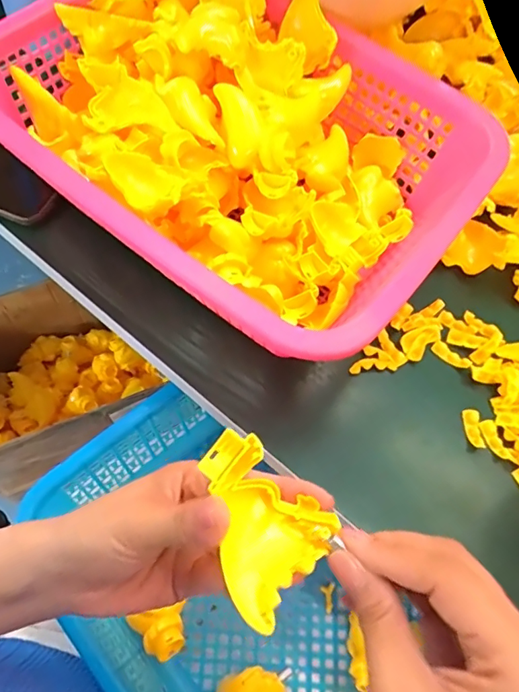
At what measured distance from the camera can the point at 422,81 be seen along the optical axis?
39.2cm

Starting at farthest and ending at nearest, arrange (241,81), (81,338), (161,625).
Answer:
(81,338)
(241,81)
(161,625)

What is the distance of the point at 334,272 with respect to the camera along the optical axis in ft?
1.17

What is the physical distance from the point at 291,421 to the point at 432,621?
0.22m

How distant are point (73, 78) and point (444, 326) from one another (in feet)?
1.19

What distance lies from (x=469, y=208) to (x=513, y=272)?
106 mm

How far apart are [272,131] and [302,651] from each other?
1.326 ft

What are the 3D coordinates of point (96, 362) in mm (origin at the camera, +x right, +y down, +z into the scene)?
(-303, 30, 882)

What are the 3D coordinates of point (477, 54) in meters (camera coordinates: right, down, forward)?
(0.238, -0.319, 0.575)

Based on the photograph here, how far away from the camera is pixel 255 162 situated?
0.37 metres

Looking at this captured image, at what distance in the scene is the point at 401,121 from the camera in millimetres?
423

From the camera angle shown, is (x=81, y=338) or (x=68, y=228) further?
(x=81, y=338)

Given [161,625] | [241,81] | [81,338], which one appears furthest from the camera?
[81,338]

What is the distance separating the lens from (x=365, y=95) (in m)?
0.43

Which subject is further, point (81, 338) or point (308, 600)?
point (81, 338)

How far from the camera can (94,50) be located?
37.9 centimetres

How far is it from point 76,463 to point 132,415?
0.180 feet

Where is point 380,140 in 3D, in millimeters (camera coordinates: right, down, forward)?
(100, -172, 430)

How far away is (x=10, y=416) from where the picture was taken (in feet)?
2.71

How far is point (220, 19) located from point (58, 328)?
0.70 metres

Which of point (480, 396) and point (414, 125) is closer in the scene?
point (480, 396)

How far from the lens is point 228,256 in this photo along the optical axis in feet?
1.10

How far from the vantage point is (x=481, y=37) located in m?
0.58
